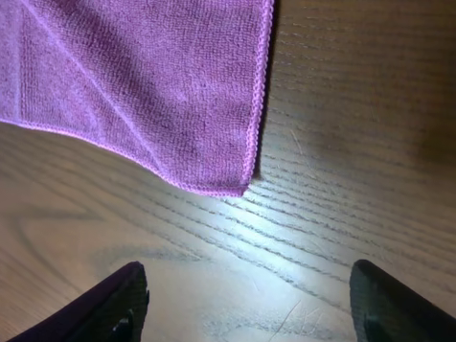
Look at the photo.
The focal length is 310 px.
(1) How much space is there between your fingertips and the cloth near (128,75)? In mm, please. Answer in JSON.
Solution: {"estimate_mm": 121}
